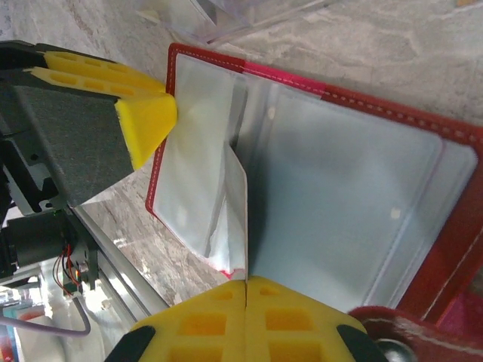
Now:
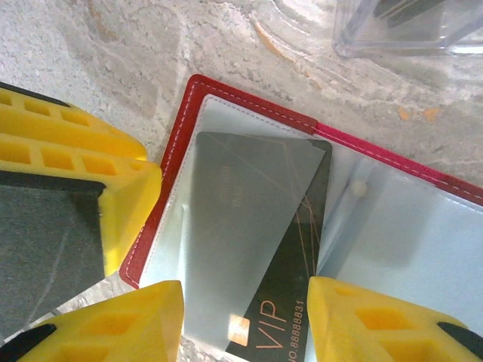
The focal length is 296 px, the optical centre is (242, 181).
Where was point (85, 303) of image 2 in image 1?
[135, 250]
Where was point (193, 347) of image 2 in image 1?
[184, 273]
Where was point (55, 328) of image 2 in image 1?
on the gripper
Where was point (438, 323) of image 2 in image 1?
on the gripper
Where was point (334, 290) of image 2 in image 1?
on the gripper
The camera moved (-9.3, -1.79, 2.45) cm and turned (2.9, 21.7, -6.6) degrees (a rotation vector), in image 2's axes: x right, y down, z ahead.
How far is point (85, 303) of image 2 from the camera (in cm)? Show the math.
In image 1: (135, 250)
Lens distortion: small
Without the rotation = (135, 250) rotated by (-2.9, -21.7, 6.6) degrees = (-35, 263)
Disparity in x = -35 - 85 = -120 px
Pixels from centre = -35 - 242 = -277 px
Depth = (focal length · move right - pixels from centre · move ahead) / disparity = (296 · (-9.3) - (-277) · 2.45) / (-120) = (-2752.8 - (-678.65)) / (-120) = -2074.15 / (-120) = 17.3 cm
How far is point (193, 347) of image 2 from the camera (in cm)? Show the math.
In image 1: (184, 273)
Lens distortion: small
Without the rotation = (184, 273) rotated by (-2.9, -21.7, 6.6) degrees = (35, 292)
Disparity in x = 35 - 193 = -158 px
Pixels from centre = 35 - 242 = -207 px
Depth = (focal length · move right - pixels from centre · move ahead) / disparity = (296 · (-9.3) - (-207) · 2.45) / (-158) = (-2752.8 - (-507.15)) / (-158) = -2245.65 / (-158) = 14.2 cm
